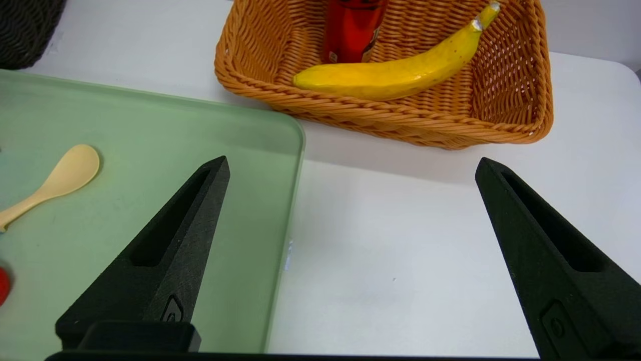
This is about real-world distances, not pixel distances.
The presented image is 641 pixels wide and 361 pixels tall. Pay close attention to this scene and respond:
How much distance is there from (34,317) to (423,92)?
430 millimetres

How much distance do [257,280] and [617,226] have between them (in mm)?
372

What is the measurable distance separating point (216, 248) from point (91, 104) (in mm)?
213

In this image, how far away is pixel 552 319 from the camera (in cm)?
7.5

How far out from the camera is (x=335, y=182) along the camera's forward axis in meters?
0.335

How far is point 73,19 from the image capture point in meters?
0.393

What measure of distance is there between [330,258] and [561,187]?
0.265m

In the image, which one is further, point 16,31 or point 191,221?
point 16,31

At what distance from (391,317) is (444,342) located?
51 millimetres

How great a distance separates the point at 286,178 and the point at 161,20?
0.266 meters

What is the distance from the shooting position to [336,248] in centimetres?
31.0

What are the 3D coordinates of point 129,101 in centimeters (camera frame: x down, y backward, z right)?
(-8.8, -35.1, -21.0)

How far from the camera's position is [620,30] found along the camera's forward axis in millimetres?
383

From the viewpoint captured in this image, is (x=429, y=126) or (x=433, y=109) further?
(x=433, y=109)

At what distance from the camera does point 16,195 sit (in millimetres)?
306

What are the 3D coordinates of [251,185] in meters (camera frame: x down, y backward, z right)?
(0.003, -0.326, -0.072)

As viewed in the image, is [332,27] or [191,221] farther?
[332,27]

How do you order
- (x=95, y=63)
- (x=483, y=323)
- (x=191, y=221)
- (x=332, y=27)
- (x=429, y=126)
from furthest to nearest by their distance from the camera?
(x=95, y=63), (x=332, y=27), (x=483, y=323), (x=429, y=126), (x=191, y=221)

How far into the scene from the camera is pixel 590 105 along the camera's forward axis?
39.7 centimetres

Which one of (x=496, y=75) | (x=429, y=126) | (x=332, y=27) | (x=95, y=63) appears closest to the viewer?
(x=429, y=126)

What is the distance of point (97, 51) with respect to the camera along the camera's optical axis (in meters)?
0.376

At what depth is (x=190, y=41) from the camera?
391 millimetres

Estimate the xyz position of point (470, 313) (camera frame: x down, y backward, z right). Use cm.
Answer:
(11.9, -29.5, 13.5)
